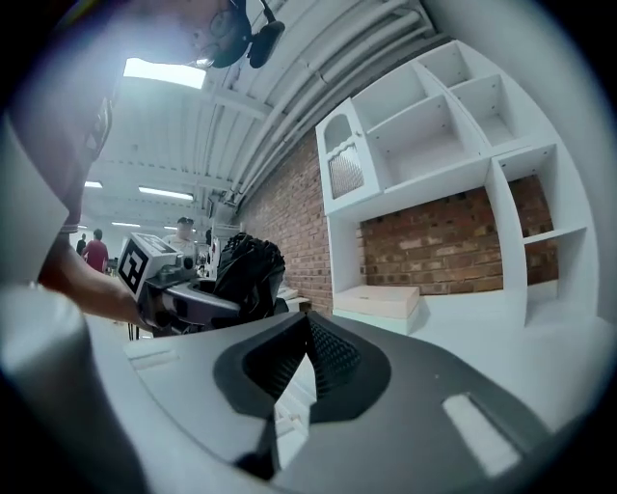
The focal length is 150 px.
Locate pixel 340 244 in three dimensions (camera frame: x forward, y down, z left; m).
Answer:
(0.754, 0.010, -0.169)

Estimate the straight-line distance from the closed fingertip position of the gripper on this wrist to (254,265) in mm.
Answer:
74

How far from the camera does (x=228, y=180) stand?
9.126ft

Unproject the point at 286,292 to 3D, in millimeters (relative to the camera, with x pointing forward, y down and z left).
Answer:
(1284, 457, 198)

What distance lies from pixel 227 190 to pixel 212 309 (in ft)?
10.998

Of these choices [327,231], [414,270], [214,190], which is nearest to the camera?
[414,270]

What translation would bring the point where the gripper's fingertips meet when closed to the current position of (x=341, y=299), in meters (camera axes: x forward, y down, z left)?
(0.508, 0.199, -0.154)

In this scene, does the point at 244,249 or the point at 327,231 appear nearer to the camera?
the point at 244,249

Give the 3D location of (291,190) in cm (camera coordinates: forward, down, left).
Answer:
(161.8, -59.9, 19.4)

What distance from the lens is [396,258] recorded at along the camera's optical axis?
73.4 centimetres

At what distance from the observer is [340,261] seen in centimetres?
73.1

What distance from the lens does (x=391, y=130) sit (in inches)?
20.77

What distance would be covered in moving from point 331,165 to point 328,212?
268 mm

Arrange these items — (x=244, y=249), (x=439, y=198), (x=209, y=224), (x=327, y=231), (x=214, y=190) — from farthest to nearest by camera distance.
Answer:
(x=209, y=224) > (x=214, y=190) > (x=327, y=231) > (x=439, y=198) > (x=244, y=249)

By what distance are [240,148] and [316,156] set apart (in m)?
1.512

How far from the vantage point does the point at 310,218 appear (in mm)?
1324

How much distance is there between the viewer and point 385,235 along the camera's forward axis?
0.792 m

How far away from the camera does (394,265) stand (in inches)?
29.04

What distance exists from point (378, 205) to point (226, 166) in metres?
2.822

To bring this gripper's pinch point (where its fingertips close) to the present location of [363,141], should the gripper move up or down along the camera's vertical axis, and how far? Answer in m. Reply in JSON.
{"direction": "up", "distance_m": 0.513}

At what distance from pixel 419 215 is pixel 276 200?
1.666 metres

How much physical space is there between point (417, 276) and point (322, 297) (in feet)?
2.374

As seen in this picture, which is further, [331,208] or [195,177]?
[195,177]

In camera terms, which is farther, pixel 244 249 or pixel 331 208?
pixel 331 208

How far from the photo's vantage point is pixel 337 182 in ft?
2.284

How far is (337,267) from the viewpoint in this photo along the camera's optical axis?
710 millimetres

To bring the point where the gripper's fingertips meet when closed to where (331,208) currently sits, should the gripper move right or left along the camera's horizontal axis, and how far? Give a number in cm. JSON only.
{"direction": "right", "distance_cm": 11.8}
